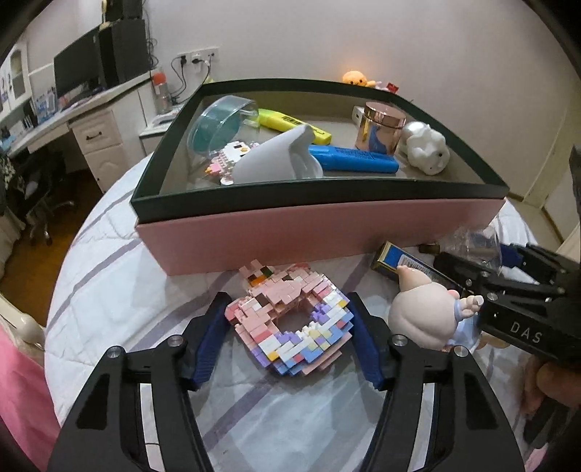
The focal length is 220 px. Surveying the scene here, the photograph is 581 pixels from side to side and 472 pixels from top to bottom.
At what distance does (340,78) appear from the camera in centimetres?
100.6

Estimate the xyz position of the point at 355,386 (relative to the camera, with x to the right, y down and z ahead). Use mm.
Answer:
(34, 72, 88)

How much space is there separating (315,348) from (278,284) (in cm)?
3.3

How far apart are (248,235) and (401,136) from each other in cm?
21.2

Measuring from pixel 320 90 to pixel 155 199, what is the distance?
26.5 centimetres

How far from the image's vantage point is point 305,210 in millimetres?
99

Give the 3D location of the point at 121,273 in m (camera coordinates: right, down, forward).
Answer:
(-0.108, 0.023, 0.117)

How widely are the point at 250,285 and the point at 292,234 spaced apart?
0.033m

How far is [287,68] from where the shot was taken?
3.189 ft

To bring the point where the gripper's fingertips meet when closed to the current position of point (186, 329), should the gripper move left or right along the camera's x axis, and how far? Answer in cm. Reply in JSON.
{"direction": "left", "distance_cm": 4.1}

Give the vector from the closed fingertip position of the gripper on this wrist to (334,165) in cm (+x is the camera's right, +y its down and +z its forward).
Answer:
(4.2, -9.7, 5.0)

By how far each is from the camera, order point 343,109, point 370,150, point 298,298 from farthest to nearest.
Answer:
point 343,109 > point 370,150 > point 298,298

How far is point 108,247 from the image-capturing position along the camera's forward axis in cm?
12.9

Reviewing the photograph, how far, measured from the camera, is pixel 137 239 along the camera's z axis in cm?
13.6

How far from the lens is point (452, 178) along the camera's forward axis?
0.613ft

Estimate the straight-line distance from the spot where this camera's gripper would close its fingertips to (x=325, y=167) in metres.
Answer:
0.114

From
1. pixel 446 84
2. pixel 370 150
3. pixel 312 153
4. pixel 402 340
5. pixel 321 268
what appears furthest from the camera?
pixel 446 84

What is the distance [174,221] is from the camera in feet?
0.298

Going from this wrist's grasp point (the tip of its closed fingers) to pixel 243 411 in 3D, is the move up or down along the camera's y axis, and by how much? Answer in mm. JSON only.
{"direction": "down", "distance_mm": 44}

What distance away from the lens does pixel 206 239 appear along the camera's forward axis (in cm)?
10.3

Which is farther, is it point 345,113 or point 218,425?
point 345,113

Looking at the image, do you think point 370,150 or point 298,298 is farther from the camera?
point 370,150

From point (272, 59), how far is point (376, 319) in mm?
1312

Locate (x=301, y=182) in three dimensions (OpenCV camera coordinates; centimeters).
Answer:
(0.7, -2.3, 9.0)

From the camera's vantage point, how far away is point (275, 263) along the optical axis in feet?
0.416

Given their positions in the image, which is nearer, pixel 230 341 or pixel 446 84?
pixel 230 341
